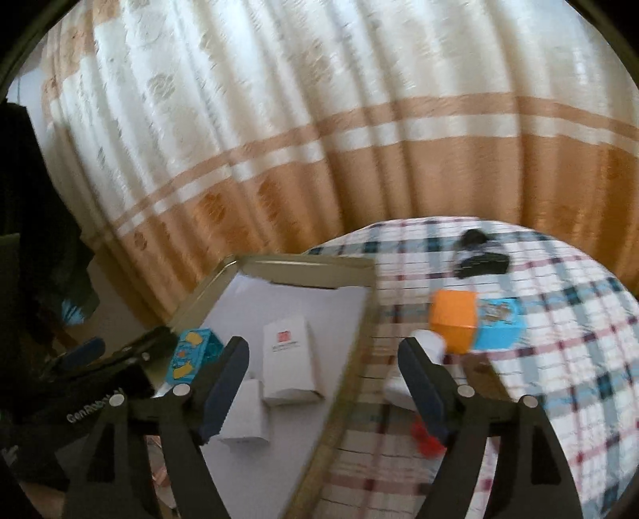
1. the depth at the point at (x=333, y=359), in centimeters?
20.1cm
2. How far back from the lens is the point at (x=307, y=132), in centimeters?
34.2cm
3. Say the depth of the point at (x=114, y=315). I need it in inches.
36.2in
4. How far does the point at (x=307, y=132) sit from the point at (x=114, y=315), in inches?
50.2in
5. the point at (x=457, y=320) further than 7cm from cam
yep
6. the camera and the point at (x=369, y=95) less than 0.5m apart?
yep
